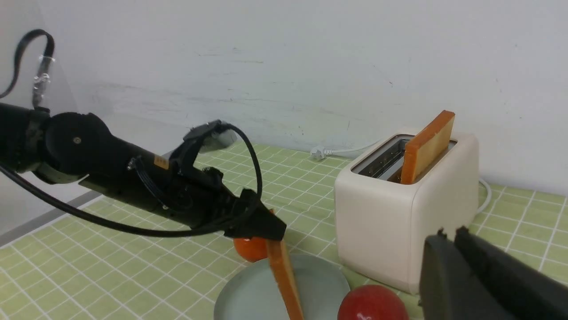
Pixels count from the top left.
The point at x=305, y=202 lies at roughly 32.1 inches from the camera.
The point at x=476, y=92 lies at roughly 29.8 inches from the camera.
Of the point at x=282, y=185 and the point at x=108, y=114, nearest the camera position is the point at x=282, y=185.
